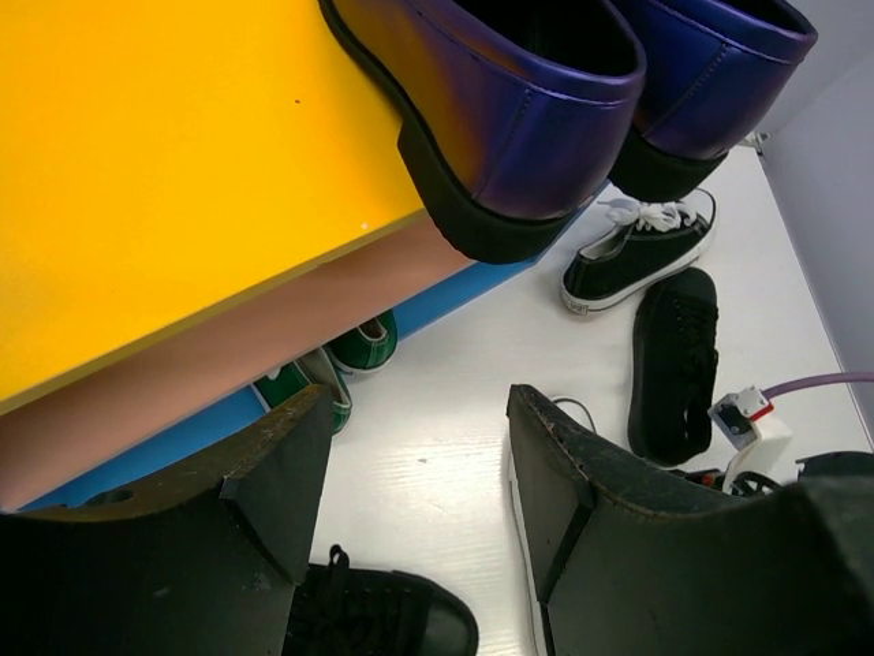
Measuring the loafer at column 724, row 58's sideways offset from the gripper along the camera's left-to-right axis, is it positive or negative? positive
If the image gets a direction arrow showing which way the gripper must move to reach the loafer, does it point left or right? right
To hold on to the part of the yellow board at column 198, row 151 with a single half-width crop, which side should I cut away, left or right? right
